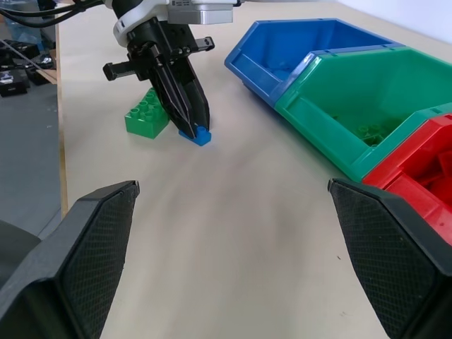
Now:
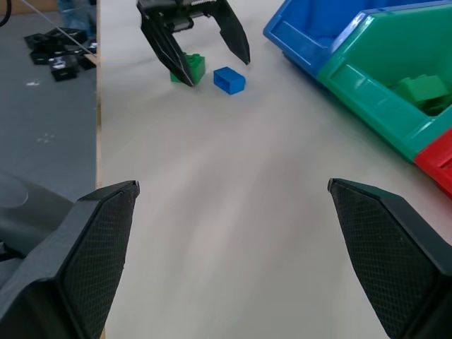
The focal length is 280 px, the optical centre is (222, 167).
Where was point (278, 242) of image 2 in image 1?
[245, 265]
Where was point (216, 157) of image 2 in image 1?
[183, 184]
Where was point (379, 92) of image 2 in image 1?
[329, 123]
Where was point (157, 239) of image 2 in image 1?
[127, 268]
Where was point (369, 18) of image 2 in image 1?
[317, 58]
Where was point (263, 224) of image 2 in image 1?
[230, 248]
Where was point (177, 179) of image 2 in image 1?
[145, 206]
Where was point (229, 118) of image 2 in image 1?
[195, 144]
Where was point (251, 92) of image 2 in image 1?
[215, 119]
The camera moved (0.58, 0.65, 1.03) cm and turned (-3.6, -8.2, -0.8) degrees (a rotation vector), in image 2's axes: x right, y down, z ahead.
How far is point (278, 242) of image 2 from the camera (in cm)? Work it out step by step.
In image 1: (245, 265)
Lens distortion: small
With the camera's turn undone = (245, 265) rotated by (3.6, 8.2, 0.8) degrees = (284, 248)
Disparity in x = 284 - 278 = 6 px, too small to triangulate
Depth: about 16.7 cm
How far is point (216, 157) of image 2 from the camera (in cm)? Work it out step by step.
In image 1: (183, 184)
Lens distortion: small
With the camera's turn undone = (183, 184) rotated by (3.6, 8.2, 0.8) degrees = (223, 166)
Disparity in y = 166 - 157 = 9 px, too small to triangulate
Depth: about 21.9 cm
